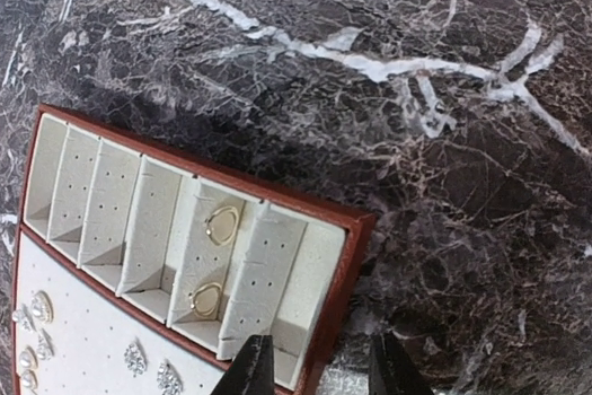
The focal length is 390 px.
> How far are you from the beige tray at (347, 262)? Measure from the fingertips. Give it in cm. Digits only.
2.5
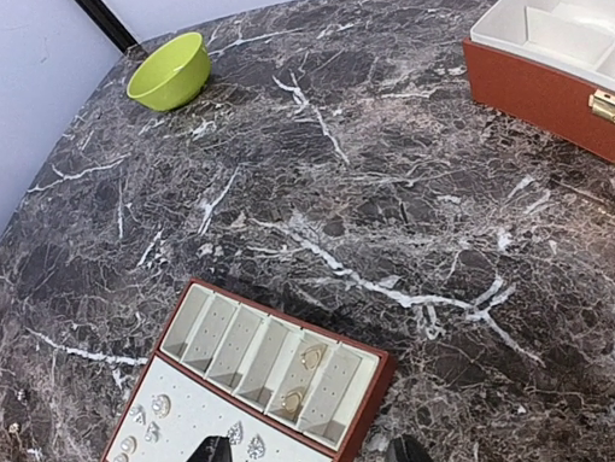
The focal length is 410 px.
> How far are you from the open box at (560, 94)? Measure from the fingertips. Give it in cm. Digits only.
24.4
